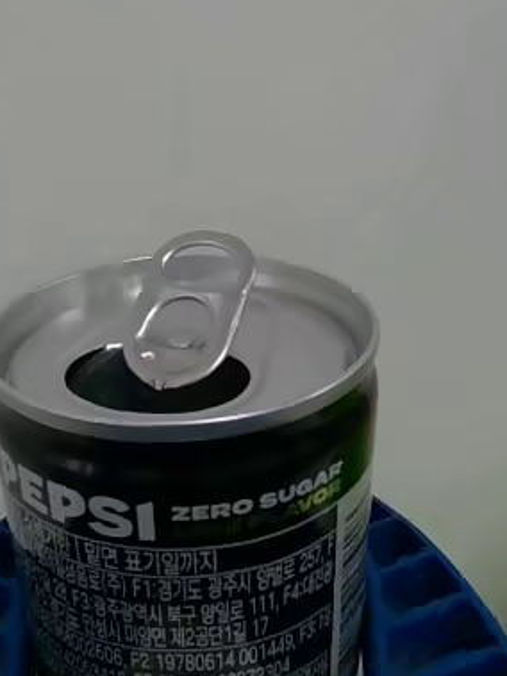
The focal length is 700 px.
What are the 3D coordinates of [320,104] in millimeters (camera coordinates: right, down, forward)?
(21, -73, 216)

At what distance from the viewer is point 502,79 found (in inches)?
9.51

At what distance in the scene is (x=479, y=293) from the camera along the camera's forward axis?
277 mm

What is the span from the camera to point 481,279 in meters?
0.27

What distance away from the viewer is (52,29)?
0.17 m

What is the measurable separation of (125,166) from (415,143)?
0.10m

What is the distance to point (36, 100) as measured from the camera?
7.06 inches

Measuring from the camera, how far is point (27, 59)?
17.4cm

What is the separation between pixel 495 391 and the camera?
1.002 feet

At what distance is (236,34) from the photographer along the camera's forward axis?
0.20m

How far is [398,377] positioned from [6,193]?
0.16m

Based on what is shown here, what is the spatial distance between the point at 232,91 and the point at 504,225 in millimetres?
124

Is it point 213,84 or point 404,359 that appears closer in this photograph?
point 213,84

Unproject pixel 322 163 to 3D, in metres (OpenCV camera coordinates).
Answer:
(0.022, -0.056, 0.224)

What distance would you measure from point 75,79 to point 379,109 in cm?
9.9

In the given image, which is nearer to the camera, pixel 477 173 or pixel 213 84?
pixel 213 84

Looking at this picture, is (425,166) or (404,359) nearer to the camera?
(425,166)
